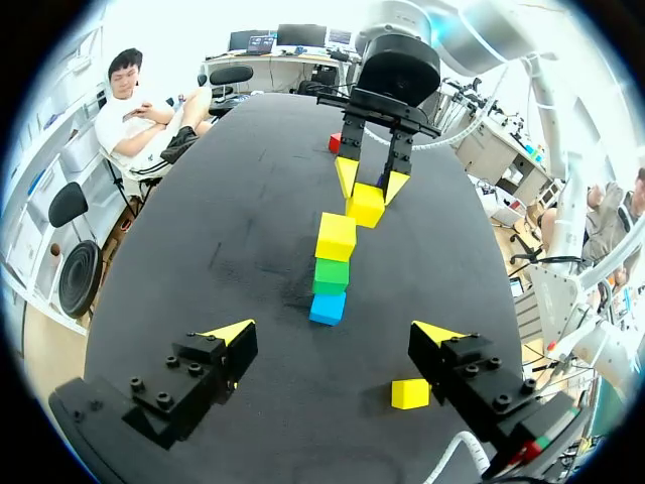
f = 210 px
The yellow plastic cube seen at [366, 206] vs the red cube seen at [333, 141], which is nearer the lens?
The yellow plastic cube.

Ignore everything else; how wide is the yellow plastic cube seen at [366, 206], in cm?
3.5 centimetres.

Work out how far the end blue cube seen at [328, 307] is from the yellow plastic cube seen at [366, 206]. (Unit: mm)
102 millimetres.

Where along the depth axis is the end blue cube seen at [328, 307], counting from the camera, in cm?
20.1 centimetres.

